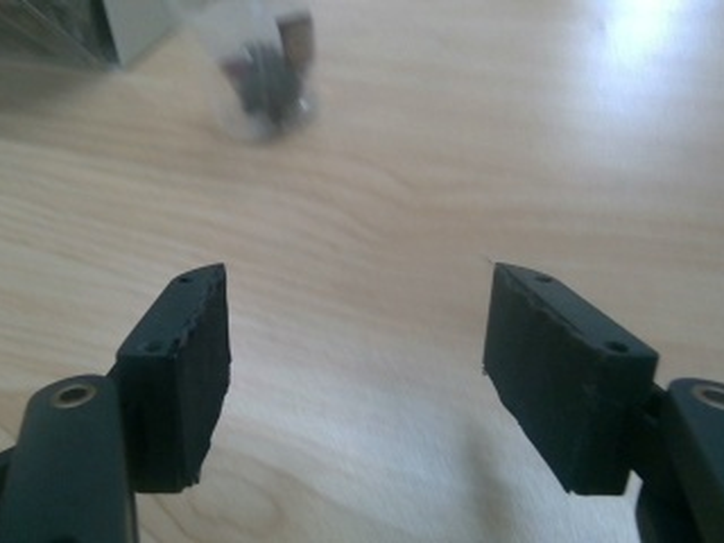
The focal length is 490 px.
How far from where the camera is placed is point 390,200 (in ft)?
0.602

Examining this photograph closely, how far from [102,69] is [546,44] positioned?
236mm

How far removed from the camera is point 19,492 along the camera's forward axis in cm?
4.8

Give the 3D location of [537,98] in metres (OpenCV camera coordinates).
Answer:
(0.073, -0.073, 0.215)

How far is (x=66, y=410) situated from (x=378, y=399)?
0.293 feet

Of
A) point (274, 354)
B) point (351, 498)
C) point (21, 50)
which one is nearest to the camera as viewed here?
point (351, 498)

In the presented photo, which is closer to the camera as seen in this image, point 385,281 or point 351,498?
point 351,498

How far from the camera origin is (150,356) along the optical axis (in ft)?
0.213

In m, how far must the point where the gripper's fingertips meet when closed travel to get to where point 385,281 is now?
0.049

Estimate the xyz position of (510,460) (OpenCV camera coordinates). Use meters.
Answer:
(0.036, 0.047, 0.125)

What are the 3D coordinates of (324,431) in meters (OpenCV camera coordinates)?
(-0.010, 0.043, 0.132)

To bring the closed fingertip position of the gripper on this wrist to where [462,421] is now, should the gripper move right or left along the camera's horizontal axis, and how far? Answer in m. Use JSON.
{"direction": "right", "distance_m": 0.028}

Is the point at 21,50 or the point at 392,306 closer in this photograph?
the point at 392,306

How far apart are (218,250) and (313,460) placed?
0.084 metres

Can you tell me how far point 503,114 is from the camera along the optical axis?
21.0 cm

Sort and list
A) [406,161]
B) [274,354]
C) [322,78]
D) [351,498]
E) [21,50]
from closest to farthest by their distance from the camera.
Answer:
1. [351,498]
2. [274,354]
3. [406,161]
4. [322,78]
5. [21,50]

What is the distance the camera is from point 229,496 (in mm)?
122

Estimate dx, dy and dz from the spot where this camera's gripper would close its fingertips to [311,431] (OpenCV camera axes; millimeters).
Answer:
(-12, 37, 19)

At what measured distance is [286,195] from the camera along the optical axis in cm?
19.0

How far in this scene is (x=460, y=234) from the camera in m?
0.171

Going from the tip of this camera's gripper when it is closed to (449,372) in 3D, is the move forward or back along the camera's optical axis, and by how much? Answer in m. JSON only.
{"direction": "forward", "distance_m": 0.028}

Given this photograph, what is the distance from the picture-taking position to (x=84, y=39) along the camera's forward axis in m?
0.245

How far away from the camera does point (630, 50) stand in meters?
0.230

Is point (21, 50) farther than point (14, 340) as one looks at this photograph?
Yes

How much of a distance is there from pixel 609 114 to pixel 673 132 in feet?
0.075

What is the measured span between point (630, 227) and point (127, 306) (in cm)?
16.9

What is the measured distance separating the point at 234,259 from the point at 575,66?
17.4cm
